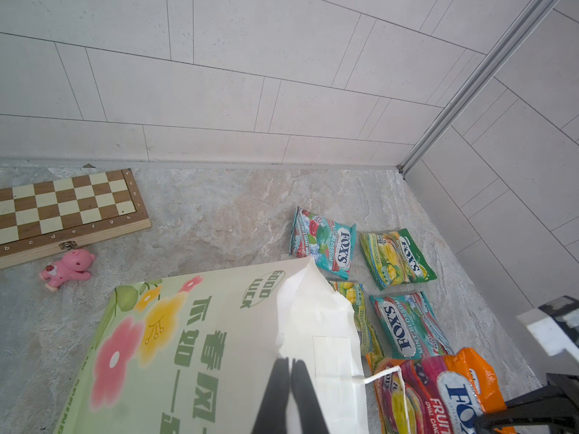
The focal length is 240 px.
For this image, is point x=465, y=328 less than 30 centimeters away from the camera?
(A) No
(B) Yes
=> (A) No
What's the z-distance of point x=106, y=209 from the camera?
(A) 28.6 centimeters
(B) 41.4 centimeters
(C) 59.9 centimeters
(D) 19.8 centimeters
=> (B) 41.4 centimeters
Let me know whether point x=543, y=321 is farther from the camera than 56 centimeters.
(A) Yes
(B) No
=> (B) No
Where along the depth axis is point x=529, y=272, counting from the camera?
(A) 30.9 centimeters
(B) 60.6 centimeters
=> (B) 60.6 centimeters
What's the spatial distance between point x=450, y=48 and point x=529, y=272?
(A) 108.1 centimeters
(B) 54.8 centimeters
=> (B) 54.8 centimeters
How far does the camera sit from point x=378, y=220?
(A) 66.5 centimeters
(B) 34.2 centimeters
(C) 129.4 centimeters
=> (A) 66.5 centimeters
